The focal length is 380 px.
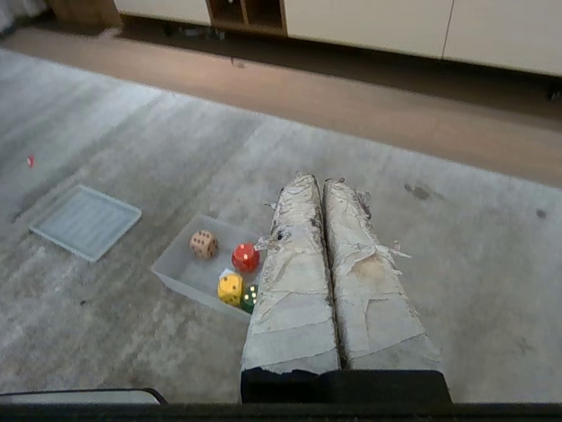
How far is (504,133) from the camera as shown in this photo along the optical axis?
1106 millimetres

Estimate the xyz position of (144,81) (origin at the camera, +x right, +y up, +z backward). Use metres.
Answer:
(-0.561, 0.531, -1.563)

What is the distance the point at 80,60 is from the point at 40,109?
0.402 meters

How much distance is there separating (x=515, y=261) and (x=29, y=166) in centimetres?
143.1

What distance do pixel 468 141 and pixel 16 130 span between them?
156.4 cm

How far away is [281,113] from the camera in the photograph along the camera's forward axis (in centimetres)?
131.2

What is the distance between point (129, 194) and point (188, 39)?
99.9 centimetres

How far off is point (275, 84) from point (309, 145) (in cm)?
39.6

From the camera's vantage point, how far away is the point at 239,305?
2.662 ft

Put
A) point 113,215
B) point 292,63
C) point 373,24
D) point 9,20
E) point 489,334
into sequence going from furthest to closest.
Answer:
point 9,20, point 292,63, point 373,24, point 113,215, point 489,334

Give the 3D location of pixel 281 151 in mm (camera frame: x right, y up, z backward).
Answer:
(0, 182, -1163)

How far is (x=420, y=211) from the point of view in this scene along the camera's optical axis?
3.091 ft

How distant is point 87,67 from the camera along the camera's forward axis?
1700 millimetres

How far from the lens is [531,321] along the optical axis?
28.67 inches

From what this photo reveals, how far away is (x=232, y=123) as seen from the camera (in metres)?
1.292

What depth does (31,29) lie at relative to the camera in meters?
2.066

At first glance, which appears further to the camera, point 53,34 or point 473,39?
point 53,34

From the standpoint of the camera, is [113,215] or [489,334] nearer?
[489,334]

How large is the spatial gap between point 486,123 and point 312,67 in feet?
2.213

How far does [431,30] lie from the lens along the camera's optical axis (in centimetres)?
117.9

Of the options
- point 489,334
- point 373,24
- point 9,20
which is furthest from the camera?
point 9,20

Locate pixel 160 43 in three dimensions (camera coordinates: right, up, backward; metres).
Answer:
(-0.565, 0.783, -1.776)

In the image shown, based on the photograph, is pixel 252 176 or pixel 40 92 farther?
pixel 40 92
